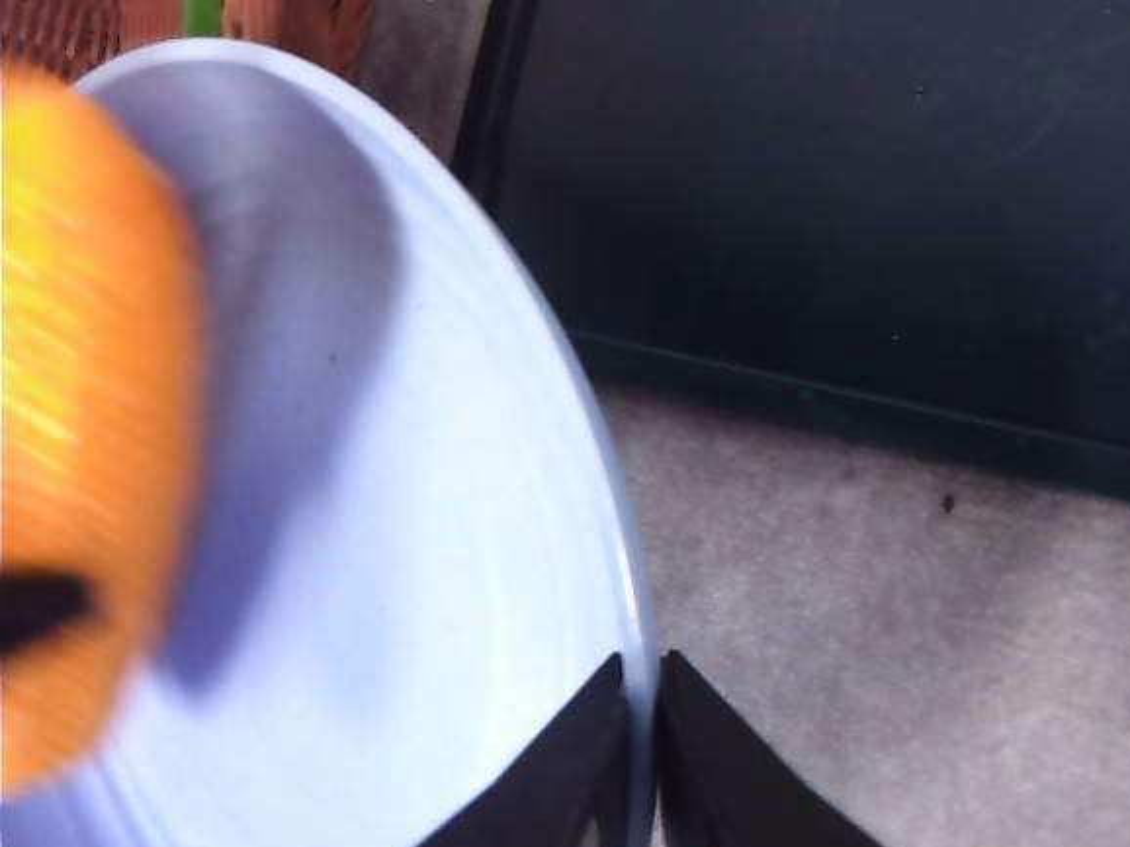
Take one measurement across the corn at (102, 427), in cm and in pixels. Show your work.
Actual size ≈ 11.1 cm
Edges: (102, 112), (102, 736)
Size in the image = 736 - 112 = 624 px
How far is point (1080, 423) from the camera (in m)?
0.19
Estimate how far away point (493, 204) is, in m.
0.28
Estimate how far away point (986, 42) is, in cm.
20.7
